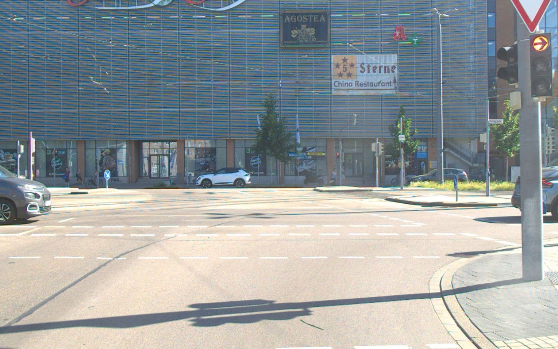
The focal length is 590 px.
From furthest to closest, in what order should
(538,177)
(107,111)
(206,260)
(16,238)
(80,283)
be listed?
(107,111) → (538,177) → (16,238) → (206,260) → (80,283)

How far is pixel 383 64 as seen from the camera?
62.5 metres

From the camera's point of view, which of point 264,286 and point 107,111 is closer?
point 264,286

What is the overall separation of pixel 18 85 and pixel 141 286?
61327 mm

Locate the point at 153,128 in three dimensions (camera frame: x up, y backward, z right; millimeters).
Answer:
(4641, -62266, -13370)

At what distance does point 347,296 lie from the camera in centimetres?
721

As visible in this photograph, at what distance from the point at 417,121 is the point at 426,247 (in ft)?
174

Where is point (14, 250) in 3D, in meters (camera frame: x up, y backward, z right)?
(-1.27, -10.13, -4.60)

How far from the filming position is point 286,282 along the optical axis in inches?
317

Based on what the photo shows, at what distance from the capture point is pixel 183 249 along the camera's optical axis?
10.9 m

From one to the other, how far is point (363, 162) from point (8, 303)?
197 feet

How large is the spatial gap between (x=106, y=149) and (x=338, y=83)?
84.4ft

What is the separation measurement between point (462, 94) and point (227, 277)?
58.8m

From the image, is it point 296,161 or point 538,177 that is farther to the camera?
point 296,161

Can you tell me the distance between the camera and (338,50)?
205 ft

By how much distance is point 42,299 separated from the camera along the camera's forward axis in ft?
22.0

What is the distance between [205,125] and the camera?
205 feet

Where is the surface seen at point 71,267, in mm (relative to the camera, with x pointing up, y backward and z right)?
(-1332, -8765, -3105)

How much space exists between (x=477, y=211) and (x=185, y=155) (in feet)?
152

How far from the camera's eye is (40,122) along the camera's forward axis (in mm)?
62263

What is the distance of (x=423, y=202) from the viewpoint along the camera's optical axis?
2343 centimetres

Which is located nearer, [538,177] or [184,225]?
[184,225]

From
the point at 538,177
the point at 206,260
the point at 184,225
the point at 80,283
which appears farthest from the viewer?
the point at 538,177
